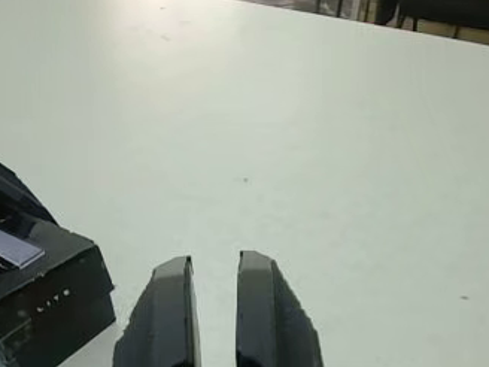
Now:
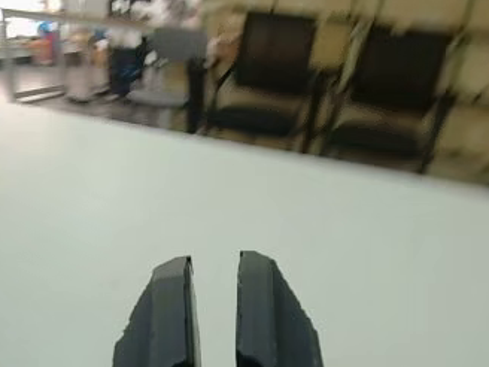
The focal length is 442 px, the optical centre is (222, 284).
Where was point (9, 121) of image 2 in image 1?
[178, 9]
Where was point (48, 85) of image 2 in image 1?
out of view
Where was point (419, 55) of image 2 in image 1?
out of view
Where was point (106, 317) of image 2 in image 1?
[219, 207]
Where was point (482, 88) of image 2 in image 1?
out of view
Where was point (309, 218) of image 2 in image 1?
[483, 123]
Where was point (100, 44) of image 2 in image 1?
out of view
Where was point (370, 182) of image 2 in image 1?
out of view
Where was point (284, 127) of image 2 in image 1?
out of view
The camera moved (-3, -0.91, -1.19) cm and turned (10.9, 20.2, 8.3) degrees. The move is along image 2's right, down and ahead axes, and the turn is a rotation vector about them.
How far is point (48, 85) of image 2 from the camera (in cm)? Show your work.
In image 1: out of view, so can't triangulate
Estimated depth ≈ 382.7 cm
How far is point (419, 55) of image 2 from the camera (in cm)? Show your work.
In image 1: out of view, so can't triangulate
Estimated depth ≈ 210.6 cm
